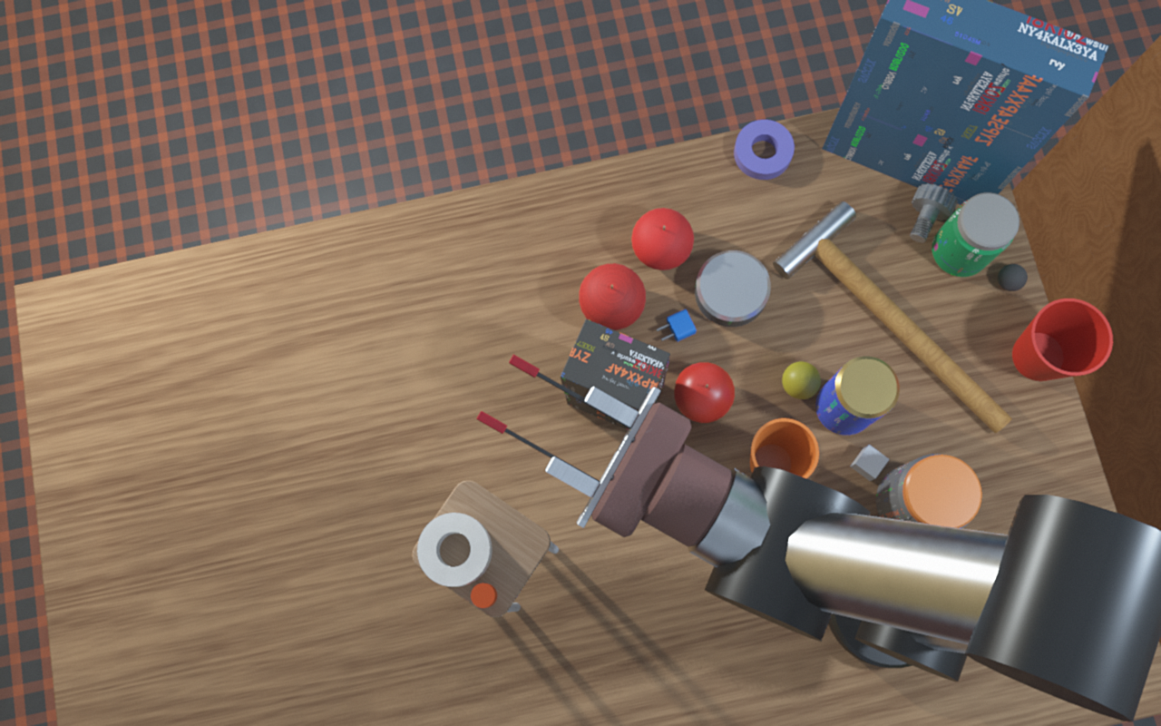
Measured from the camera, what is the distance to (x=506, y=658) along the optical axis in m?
1.169

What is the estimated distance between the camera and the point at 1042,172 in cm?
169.7

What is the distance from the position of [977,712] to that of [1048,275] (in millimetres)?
874

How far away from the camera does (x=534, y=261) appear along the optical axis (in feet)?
4.160

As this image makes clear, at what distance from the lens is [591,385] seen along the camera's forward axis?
107.2cm

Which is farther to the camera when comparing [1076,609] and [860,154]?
[860,154]

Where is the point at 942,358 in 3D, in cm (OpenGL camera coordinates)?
(40.9, 0.5, -119.9)

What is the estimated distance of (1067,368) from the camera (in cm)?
119.3

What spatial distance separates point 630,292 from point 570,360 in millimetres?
147

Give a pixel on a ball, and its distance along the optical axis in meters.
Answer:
[801, 380], 1.182 meters

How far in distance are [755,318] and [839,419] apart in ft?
0.531

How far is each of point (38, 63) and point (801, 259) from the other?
5.655ft

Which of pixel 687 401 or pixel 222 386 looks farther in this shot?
pixel 222 386

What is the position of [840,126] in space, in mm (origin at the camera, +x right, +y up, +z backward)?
(297, 270, -1215)

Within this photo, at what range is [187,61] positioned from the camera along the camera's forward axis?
2.156 meters

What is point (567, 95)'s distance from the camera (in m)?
2.109

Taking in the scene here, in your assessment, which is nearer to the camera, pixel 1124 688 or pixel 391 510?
pixel 1124 688

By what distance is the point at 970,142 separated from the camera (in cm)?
112.7
